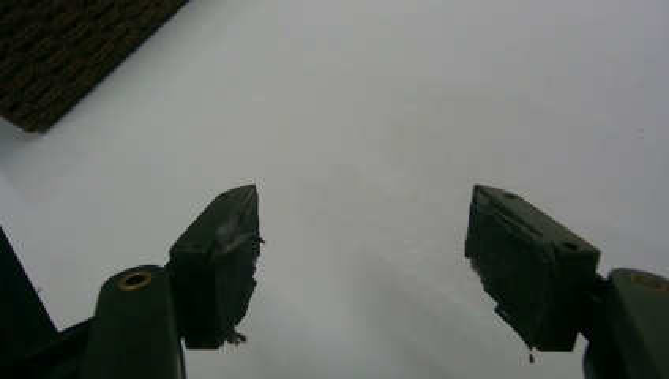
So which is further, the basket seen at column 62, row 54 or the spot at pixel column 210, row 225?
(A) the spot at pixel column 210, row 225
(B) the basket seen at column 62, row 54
(B) the basket seen at column 62, row 54
